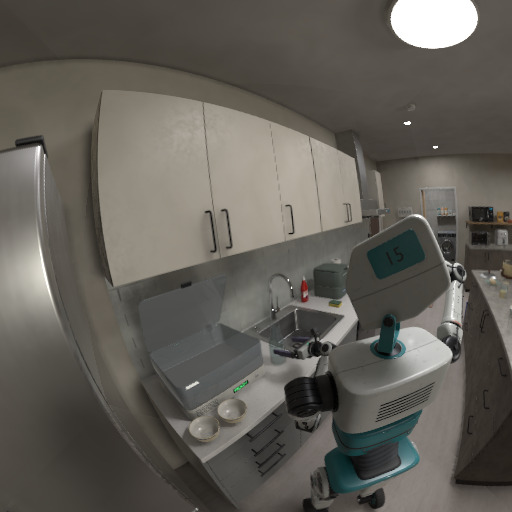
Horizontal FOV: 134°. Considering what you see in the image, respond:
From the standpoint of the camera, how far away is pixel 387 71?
3.296 ft

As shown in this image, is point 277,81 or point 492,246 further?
point 492,246

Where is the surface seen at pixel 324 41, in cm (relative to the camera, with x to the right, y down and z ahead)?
(40.4, -126.6, 80.4)

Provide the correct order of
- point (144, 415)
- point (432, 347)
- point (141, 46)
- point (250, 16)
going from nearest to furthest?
point (432, 347) < point (250, 16) < point (141, 46) < point (144, 415)

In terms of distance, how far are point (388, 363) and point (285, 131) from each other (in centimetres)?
130.9

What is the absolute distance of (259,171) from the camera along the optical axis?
1.058 m

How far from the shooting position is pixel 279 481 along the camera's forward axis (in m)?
0.903

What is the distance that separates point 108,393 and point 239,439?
56.3 centimetres

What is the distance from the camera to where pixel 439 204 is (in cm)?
499.0

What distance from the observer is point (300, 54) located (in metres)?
0.952

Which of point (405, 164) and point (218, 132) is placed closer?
point (218, 132)

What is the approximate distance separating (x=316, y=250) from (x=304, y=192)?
34.90 inches

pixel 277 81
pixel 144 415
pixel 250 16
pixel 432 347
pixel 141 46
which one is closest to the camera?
pixel 432 347

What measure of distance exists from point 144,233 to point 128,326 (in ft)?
1.780

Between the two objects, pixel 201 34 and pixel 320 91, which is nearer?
pixel 201 34

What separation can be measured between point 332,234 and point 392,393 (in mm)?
2173

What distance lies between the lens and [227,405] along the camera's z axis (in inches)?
29.30

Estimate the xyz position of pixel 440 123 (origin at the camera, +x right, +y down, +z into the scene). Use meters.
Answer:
(2.304, -1.655, 1.681)

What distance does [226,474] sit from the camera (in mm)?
622

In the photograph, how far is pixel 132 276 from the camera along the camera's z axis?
65.2cm

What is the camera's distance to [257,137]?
1.040 m

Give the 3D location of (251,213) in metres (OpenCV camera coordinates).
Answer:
(-0.021, -0.202, 1.030)

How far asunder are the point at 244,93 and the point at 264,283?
148.7 centimetres
